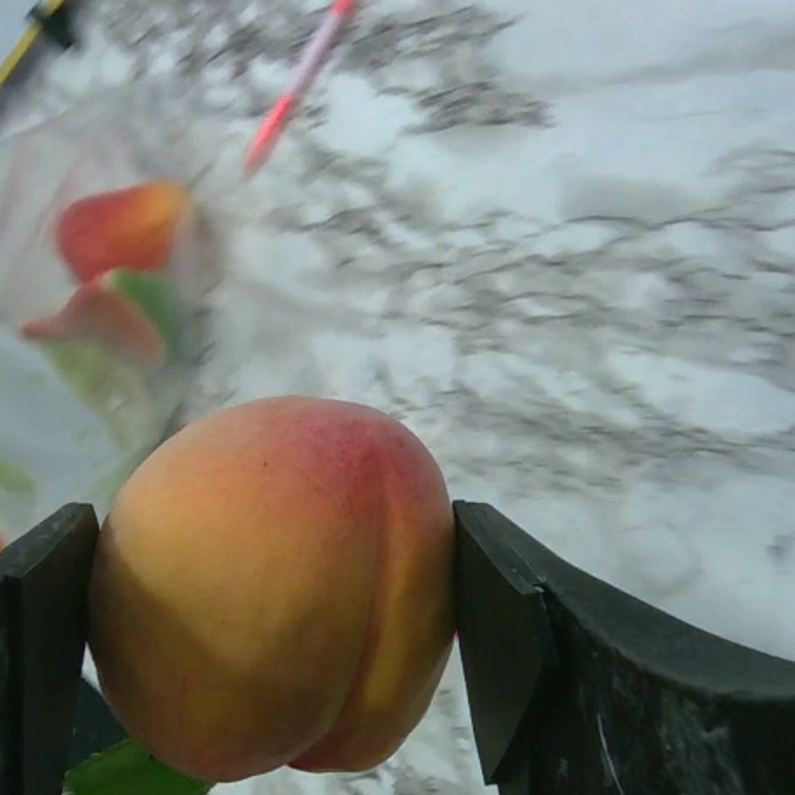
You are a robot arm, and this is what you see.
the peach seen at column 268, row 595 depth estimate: 5 inches
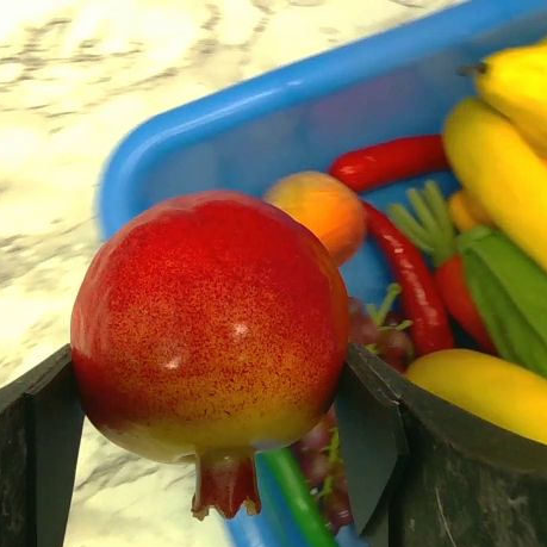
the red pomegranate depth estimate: 4 inches
